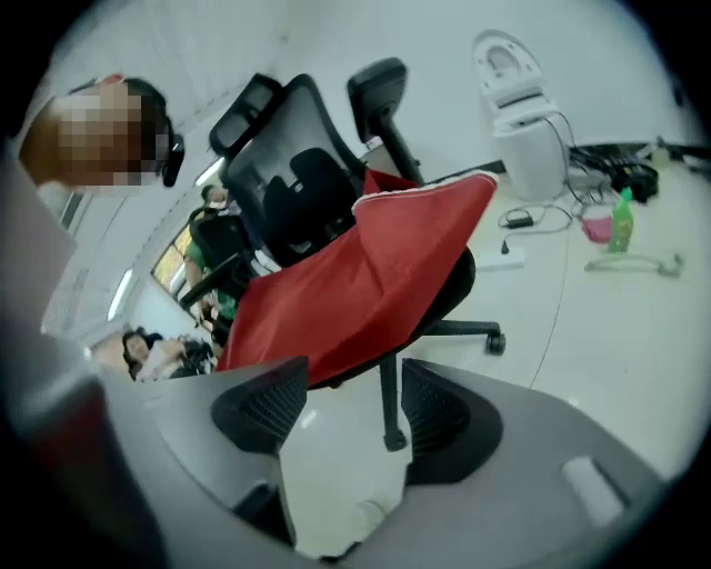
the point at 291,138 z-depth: 0.417 m
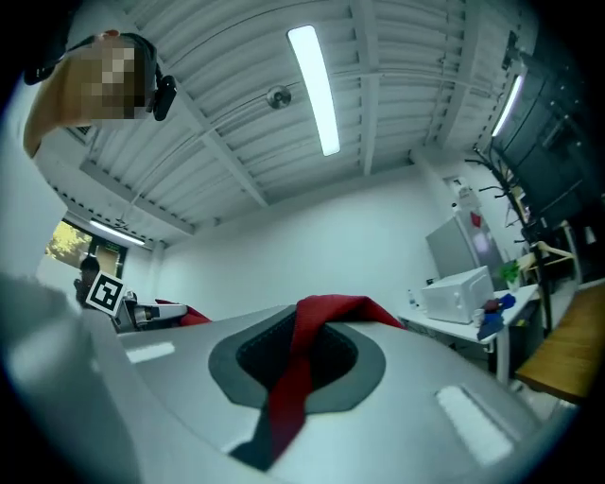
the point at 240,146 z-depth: 1.422 m
